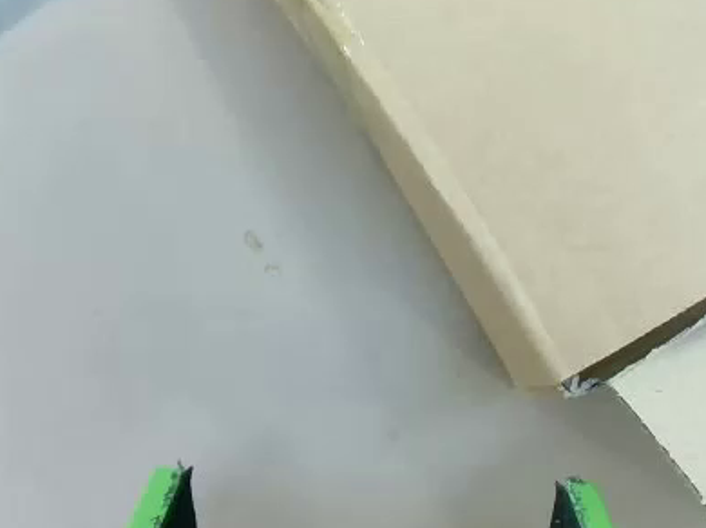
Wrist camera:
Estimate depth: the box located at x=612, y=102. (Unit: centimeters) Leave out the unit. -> 14.1
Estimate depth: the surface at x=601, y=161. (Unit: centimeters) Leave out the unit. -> 13.8
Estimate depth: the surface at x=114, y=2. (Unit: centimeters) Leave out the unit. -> 28.7
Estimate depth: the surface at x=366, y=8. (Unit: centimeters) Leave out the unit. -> 15.4
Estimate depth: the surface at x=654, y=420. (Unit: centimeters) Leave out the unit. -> 11.7
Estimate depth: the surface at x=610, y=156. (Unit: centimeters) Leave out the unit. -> 13.8
